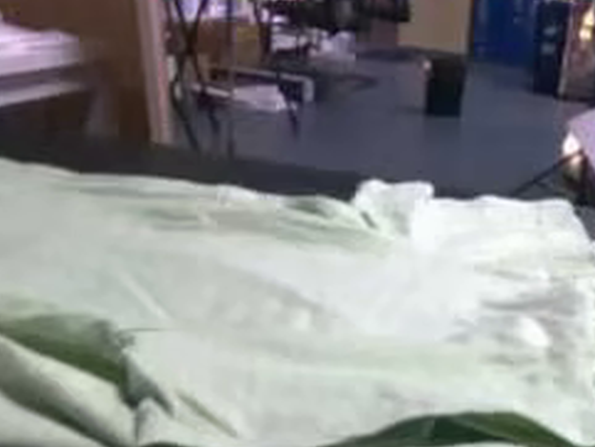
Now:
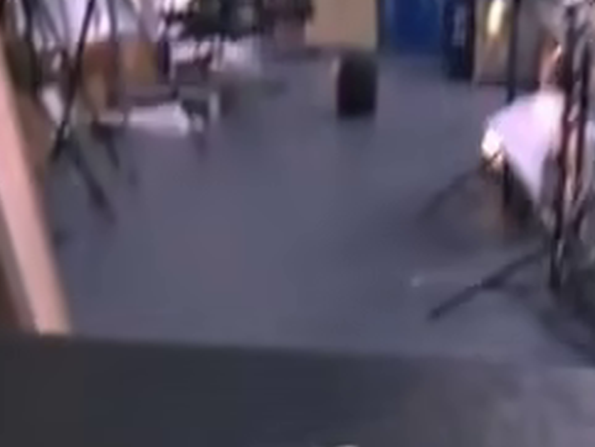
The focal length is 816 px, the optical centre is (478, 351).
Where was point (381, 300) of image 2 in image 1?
hidden
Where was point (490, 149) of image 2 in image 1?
[569, 150]
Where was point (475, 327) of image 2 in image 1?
hidden
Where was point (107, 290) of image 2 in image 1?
hidden
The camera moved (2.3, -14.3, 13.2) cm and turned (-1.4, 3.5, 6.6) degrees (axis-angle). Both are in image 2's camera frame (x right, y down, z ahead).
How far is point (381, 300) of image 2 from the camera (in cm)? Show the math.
Match in image 1: hidden, so can't triangulate
Estimated depth ~ 256.8 cm
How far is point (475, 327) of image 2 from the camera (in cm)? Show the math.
Match in image 1: hidden, so can't triangulate
Estimated depth ~ 240.1 cm
